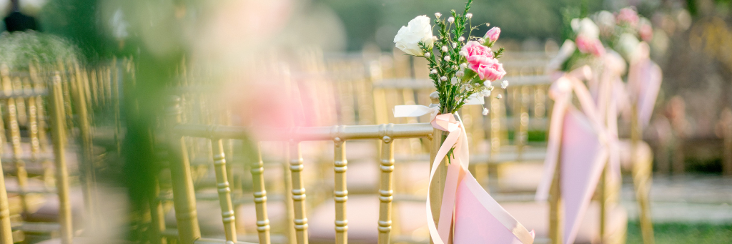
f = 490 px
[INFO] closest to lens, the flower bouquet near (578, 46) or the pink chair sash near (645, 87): The flower bouquet.
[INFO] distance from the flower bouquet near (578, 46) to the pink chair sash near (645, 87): 20.1 in.
